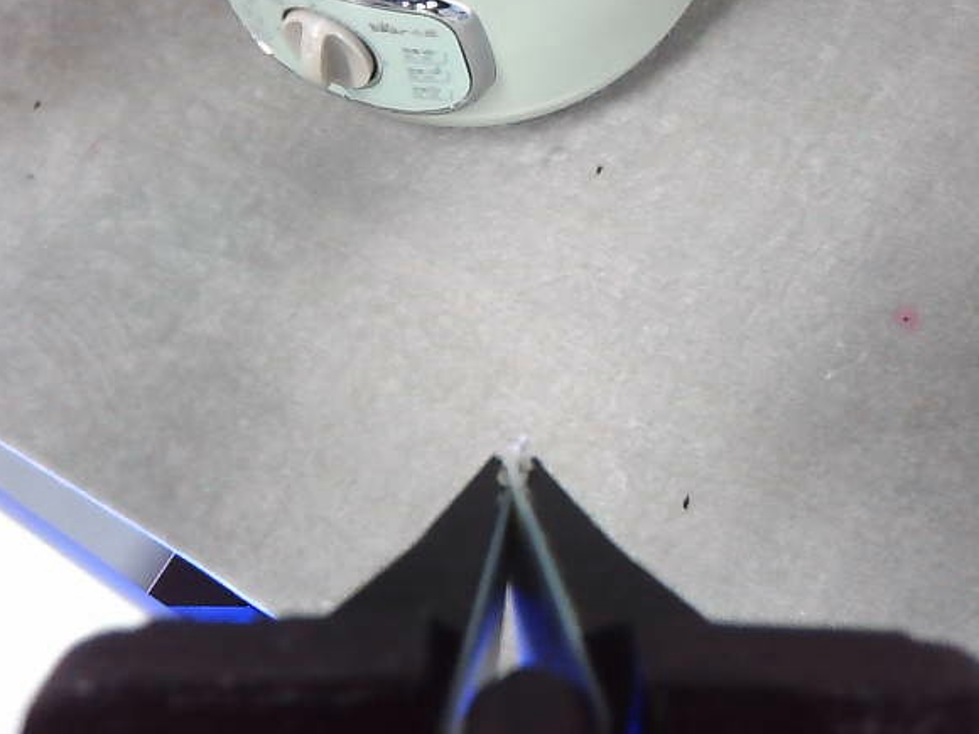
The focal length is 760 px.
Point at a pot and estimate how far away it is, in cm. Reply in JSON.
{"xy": [542, 24], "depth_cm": 29.9}
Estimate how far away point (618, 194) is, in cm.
37.6
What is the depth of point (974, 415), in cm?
33.9
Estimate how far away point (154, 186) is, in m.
0.393
